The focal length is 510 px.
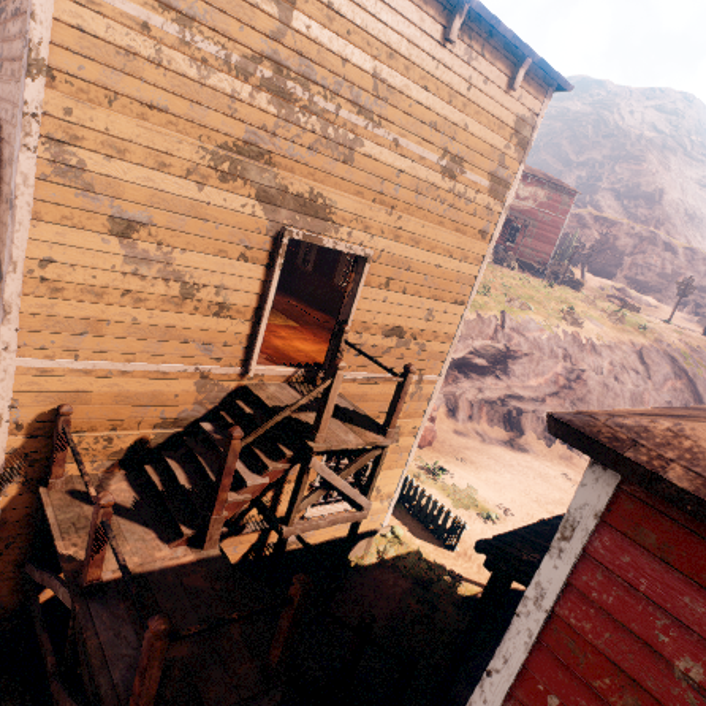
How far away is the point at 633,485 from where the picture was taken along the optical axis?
257cm

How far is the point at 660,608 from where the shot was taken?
8.02 feet

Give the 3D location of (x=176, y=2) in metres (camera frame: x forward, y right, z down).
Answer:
(5.67, -1.88, -3.74)

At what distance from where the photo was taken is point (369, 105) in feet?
24.7

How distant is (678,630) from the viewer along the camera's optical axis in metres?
2.38

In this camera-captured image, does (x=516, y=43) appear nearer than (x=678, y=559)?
No

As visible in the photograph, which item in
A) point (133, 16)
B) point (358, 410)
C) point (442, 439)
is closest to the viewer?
point (133, 16)

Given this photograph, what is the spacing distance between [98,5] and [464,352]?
22.1 metres

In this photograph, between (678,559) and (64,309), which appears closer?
(678,559)

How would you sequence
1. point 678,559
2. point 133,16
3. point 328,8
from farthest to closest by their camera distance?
point 328,8 > point 133,16 > point 678,559

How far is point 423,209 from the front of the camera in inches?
352

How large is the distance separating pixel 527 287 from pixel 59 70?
3085 centimetres

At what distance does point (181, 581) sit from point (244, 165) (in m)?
5.19

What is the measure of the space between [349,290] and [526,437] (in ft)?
60.4

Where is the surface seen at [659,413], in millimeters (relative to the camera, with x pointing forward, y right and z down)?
(3108, 1915, 385)

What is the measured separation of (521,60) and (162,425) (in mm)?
8420

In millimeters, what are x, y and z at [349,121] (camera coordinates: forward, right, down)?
(7429, -51, -3301)

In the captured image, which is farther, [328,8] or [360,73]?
[360,73]

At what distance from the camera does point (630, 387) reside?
26.6 meters

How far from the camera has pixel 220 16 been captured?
5.97 metres

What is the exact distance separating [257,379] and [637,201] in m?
68.6

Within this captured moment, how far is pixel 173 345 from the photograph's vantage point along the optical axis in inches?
281

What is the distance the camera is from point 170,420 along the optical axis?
24.9 ft
